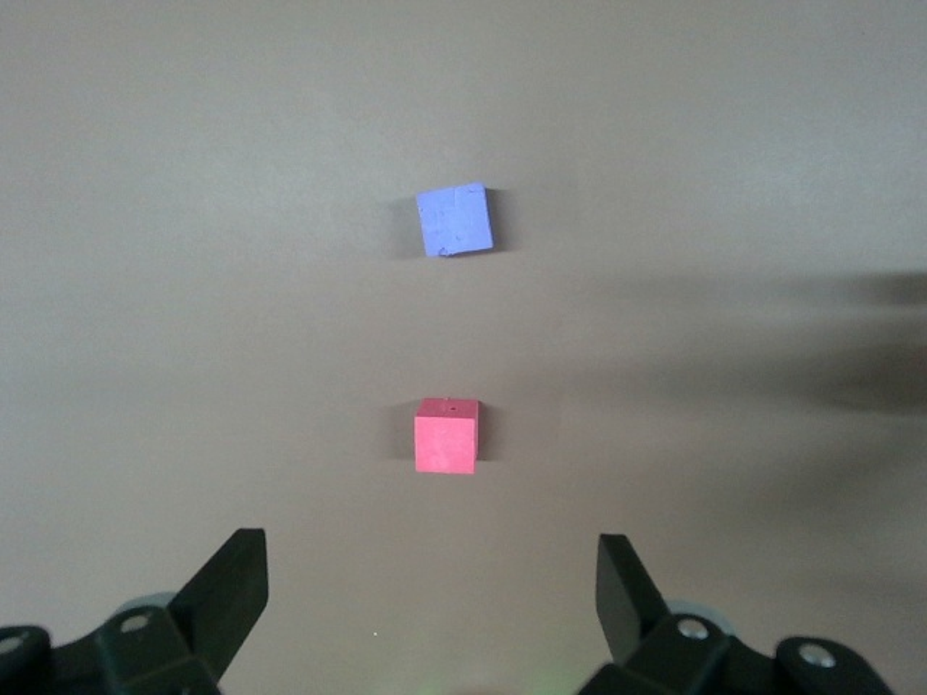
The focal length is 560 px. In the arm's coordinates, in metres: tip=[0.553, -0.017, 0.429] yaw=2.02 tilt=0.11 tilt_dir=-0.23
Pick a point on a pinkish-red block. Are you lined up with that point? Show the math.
Pinkish-red block: at (445, 420)
Where the gripper would land: (488, 340)
Offset right in the picture ~ -0.041 m
Offset up in the picture ~ -0.073 m
Picture right, in the arm's axes = (cos(yaw), sin(yaw)) = (cos(2.02), sin(2.02)) = (-0.434, 0.901)
Picture up, in the arm's axes = (-sin(yaw), cos(yaw)) = (-0.901, -0.434)
Move = offset right * picture right + offset up * picture up = -0.041 * (-0.434, 0.901) + (-0.073) * (-0.901, -0.434) = (0.084, -0.005) m
New position = tip + move = (0.553, -0.017) + (0.084, -0.005) = (0.637, -0.022) m
Length of the move = sqrt(0.084**2 + (-0.005)**2) = 0.084 m
Lined up (within 0.02 m)? 0.084 >= 0.02, so no
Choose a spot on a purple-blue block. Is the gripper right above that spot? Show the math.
Purple-blue block: at (455, 213)
Where the gripper would land: (488, 340)
Offset right in the picture ~ -0.026 m
Offset up in the picture ~ 0.126 m
Picture right, in the arm's axes = (cos(yaw), sin(yaw)) = (cos(2.02), sin(2.02)) = (-0.434, 0.901)
Picture up, in the arm's axes = (-sin(yaw), cos(yaw)) = (-0.901, -0.434)
Move = offset right * picture right + offset up * picture up = -0.026 * (-0.434, 0.901) + 0.126 * (-0.901, -0.434) = (-0.102, -0.078) m
New position = tip + move = (0.553, -0.017) + (-0.102, -0.078) = (0.451, -0.095) m
Length of the move = sqrt((-0.102)**2 + (-0.078)**2) = 0.128 m
Lined up (within 0.02 m)? 0.128 >= 0.02, so no
